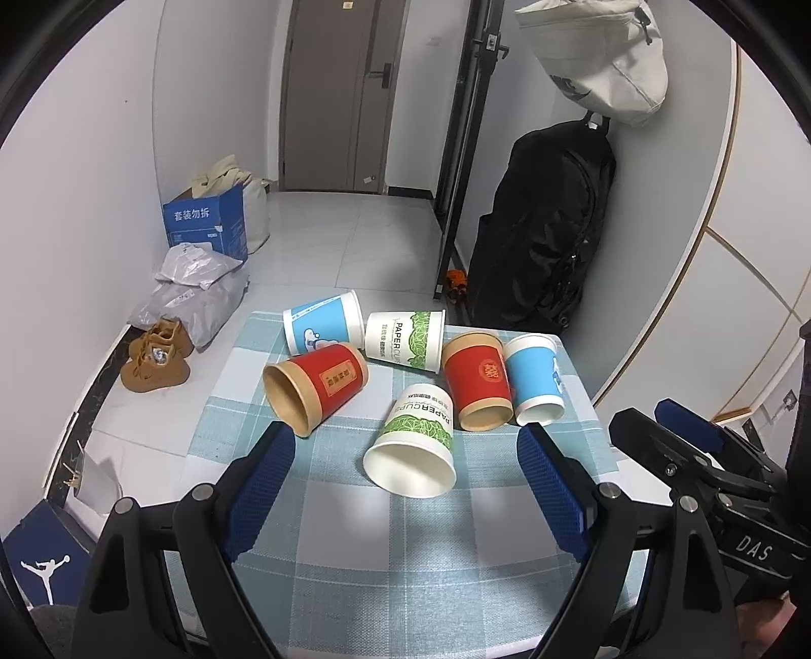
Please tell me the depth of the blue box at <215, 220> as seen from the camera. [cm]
Looks like 94.1 centimeters.
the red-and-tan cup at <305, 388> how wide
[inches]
Roughly 2.3 inches.
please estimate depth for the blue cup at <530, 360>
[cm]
Roughly 29.7 centimeters.
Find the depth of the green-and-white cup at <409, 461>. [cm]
The green-and-white cup at <409, 461> sits about 23.5 centimeters away.
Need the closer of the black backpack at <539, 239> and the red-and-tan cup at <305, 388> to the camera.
Should be the red-and-tan cup.
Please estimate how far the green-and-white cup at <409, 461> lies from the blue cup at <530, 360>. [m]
It's about 0.158 meters.
